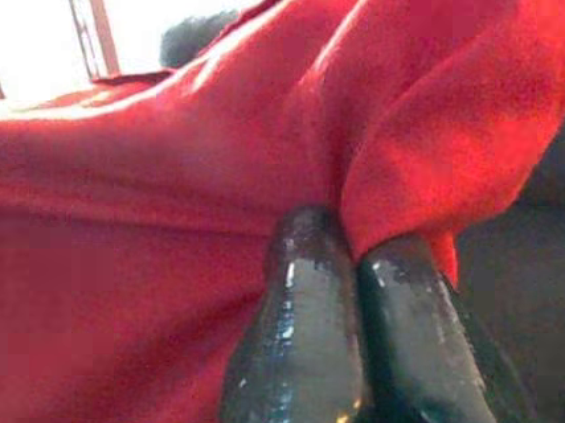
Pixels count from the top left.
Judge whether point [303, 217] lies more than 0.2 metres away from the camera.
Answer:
no
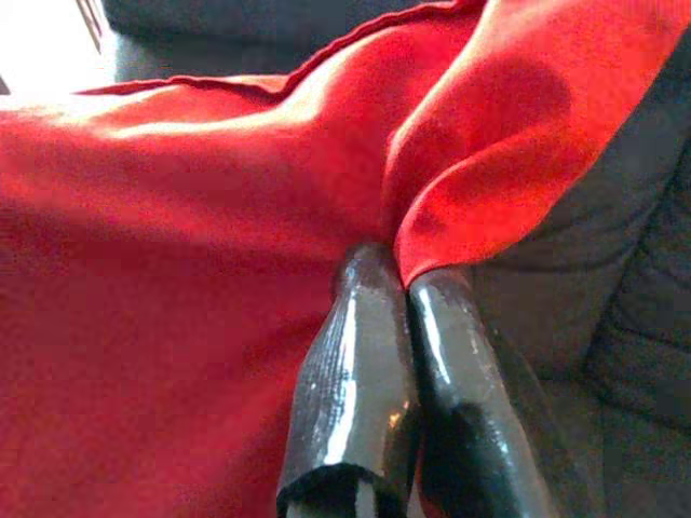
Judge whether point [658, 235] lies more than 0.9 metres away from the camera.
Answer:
no
